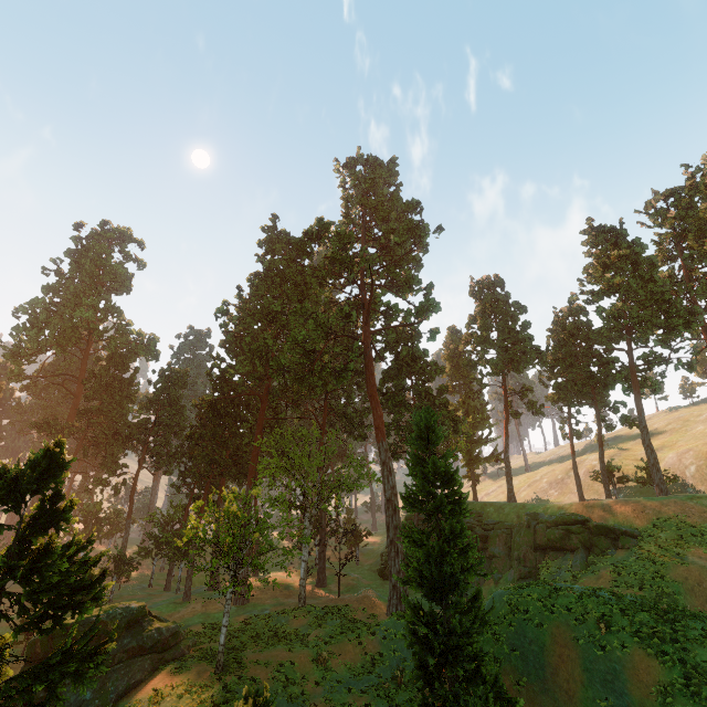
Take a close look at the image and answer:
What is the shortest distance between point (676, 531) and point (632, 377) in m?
15.7

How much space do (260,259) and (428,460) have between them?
3471cm

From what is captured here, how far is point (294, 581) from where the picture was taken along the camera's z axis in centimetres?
4053

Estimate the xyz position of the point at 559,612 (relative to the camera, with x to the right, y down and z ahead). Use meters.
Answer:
(11.50, 14.46, 19.73)

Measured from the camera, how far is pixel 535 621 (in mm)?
19984

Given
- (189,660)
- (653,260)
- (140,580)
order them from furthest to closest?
(140,580) > (653,260) > (189,660)

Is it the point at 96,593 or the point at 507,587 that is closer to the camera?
the point at 96,593

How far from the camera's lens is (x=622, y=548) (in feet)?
89.0

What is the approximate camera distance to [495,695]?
14391 mm

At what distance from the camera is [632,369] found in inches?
1453

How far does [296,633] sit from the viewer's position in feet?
90.6

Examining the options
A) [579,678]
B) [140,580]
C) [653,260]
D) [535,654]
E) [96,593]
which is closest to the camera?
[96,593]

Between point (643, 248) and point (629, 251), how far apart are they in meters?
4.66

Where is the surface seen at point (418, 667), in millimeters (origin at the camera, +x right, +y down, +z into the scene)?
(2901, 14107, 15867)

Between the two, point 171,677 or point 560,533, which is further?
point 560,533

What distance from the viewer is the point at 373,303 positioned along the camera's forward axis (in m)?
43.6

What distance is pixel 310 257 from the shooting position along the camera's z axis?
3722cm

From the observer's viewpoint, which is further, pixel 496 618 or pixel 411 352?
pixel 411 352

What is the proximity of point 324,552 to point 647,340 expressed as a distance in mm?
43769

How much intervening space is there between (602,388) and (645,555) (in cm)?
1950

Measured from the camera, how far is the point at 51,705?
18.9m

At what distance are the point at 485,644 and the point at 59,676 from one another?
2084 centimetres

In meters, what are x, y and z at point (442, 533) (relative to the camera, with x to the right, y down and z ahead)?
(4.59, 9.27, 18.25)
